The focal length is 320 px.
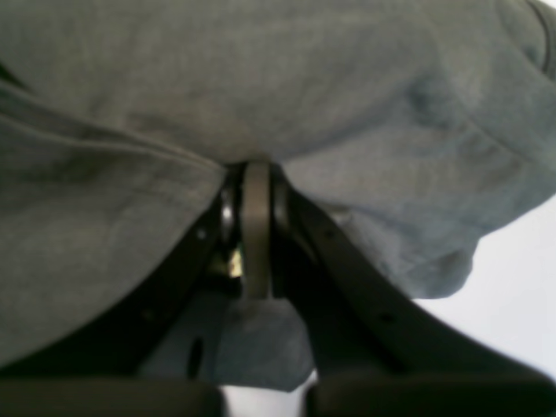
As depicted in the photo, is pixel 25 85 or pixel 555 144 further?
pixel 555 144

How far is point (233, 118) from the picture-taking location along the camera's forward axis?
105 millimetres

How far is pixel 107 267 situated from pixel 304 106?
9.0cm

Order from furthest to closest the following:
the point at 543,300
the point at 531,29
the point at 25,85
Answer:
the point at 543,300 > the point at 531,29 > the point at 25,85

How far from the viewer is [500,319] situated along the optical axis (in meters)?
0.25

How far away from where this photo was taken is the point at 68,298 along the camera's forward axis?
0.11 metres

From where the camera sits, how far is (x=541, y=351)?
313mm

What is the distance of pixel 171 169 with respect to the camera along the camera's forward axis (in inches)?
4.27

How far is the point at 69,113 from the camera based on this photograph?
9.6 centimetres

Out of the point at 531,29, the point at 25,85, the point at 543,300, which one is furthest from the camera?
the point at 543,300

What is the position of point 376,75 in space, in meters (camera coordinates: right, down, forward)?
(0.033, -0.045, 0.110)

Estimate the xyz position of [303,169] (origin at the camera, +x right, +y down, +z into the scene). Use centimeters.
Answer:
(0.9, -1.5, 12.2)

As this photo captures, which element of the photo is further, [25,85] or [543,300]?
[543,300]

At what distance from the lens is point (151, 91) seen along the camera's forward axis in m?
0.10

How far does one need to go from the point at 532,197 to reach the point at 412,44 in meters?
0.10

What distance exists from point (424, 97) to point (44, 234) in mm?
145

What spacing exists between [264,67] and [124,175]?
0.06 meters

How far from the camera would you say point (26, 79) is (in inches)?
3.54

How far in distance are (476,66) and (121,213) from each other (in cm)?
14.1

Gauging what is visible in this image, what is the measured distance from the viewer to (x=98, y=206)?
109 millimetres

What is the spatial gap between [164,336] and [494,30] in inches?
5.76

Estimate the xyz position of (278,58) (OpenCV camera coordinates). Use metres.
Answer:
(0.000, -0.047, 0.099)

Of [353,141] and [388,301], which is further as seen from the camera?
[353,141]
